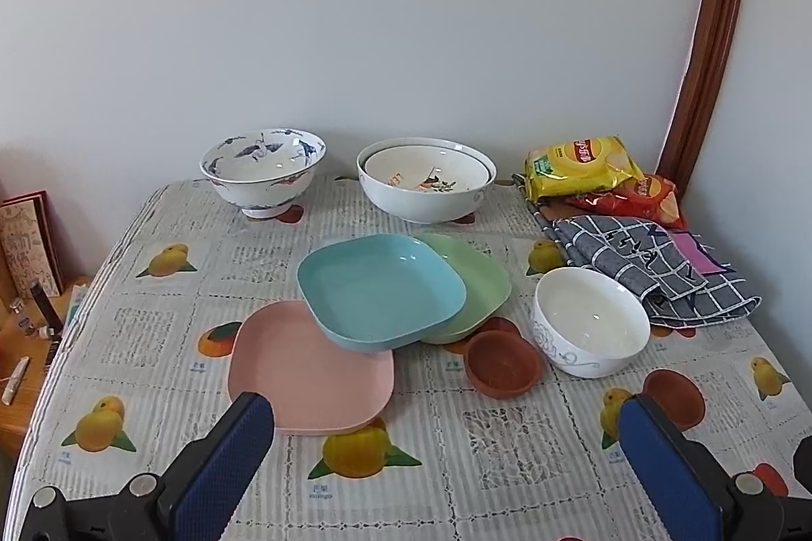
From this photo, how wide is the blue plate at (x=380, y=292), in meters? 0.137 m
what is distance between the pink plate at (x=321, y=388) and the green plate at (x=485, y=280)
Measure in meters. 0.213 m
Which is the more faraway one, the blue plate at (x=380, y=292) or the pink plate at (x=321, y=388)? The blue plate
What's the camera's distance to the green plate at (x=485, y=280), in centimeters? 45.3 cm
